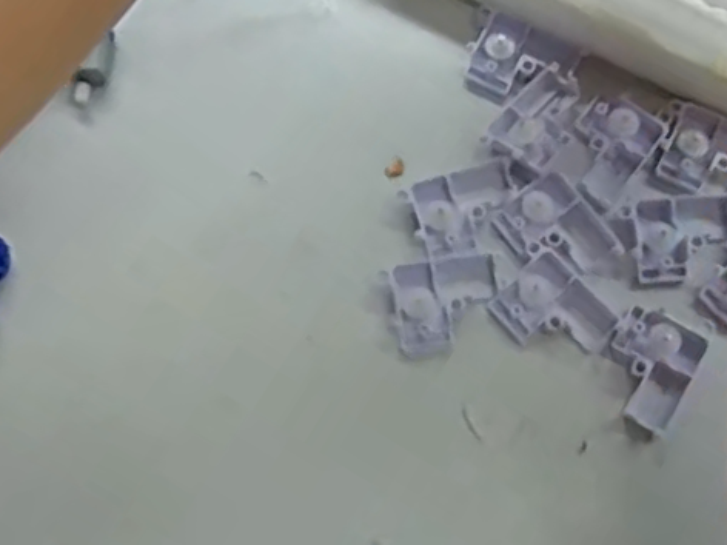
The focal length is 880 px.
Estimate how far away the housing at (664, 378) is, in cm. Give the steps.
Edges: (673, 318), (624, 416)
True size ~ 4.5 cm
Size in pixels = sqrt((673 - 624)**2 + (416 - 318)**2) = 110 px
Distance = focal length * true size / size in pixels = 880 * 4.5 / 110 = 36.0 cm
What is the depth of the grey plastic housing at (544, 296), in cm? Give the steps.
Edges: (519, 271), (599, 352)
True size ~ 4.7 cm
Size in pixels = sqrt((599 - 519)**2 + (352 - 271)**2) = 114 px
Distance = focal length * true size / size in pixels = 880 * 4.7 / 114 = 36.3 cm
